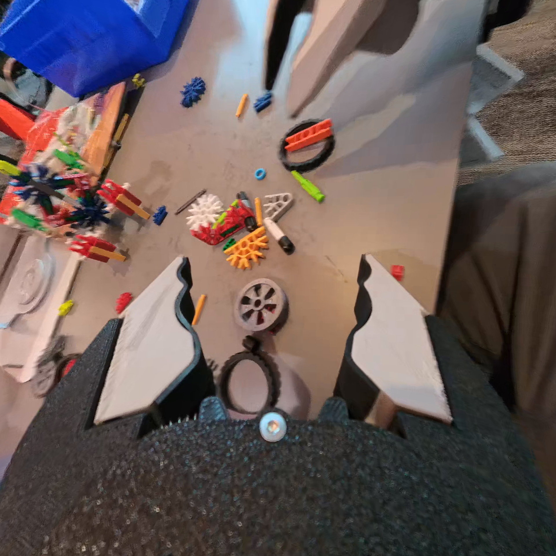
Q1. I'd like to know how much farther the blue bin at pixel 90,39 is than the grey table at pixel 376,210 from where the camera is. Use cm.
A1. 16.1

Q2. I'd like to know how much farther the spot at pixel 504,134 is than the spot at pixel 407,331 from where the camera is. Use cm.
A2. 69.4

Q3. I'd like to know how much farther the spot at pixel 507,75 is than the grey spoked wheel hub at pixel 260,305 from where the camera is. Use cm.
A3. 60.4

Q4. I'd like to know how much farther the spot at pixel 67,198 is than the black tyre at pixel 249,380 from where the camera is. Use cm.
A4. 7.6

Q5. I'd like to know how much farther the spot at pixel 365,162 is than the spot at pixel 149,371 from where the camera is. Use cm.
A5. 9.8

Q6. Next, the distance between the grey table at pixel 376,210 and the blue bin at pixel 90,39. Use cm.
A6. 45.1

